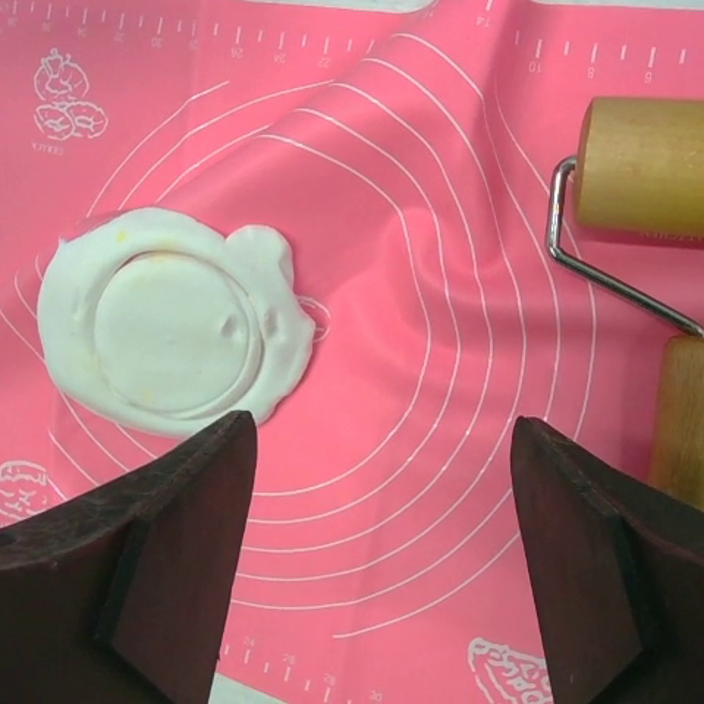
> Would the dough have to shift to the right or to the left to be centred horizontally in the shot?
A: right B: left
A: right
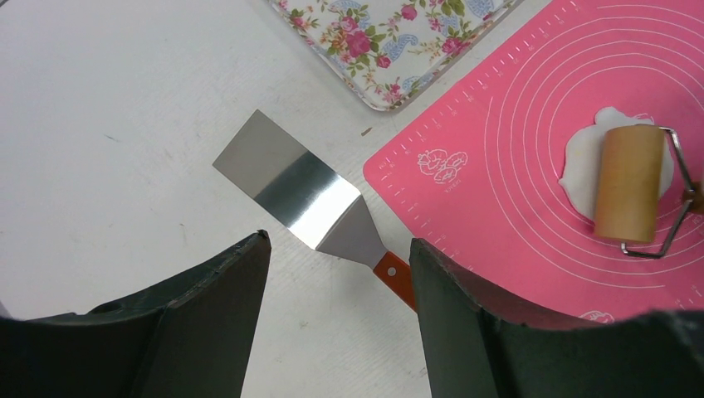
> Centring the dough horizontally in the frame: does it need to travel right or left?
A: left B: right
A: left
